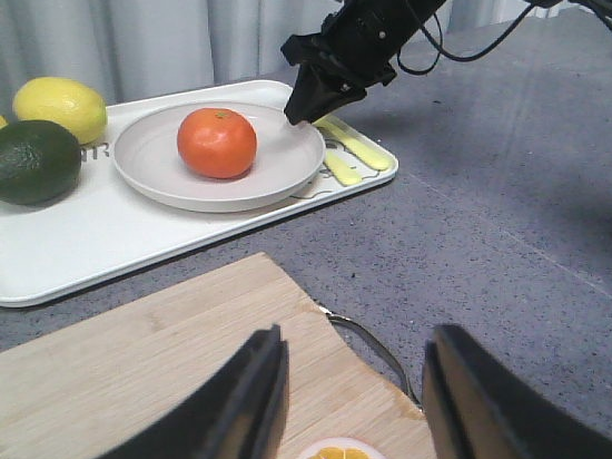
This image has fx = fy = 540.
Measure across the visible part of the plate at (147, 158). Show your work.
True size: about 19.2 cm
Edges: (111, 157), (323, 157)
Apparent size = 323 - 111 = 212 px
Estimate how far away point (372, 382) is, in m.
0.333
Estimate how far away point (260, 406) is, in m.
0.098
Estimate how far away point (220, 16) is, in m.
0.698
